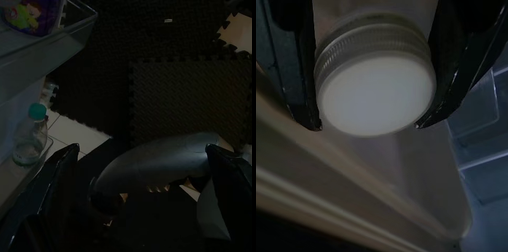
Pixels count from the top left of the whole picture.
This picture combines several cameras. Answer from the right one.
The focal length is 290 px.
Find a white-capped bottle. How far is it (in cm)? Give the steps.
Position in the image: (372, 92)
Opposite edges: (315, 57), (429, 57)
Apparent span = 429 − 315 = 114 px
True span ≈ 3.2 cm
Depth = focal length × true span ÷ apparent span = 290 × 3.2 ÷ 114 = 8.1 cm
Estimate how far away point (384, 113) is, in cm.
8.9
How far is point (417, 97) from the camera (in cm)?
8.6
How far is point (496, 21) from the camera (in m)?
0.064
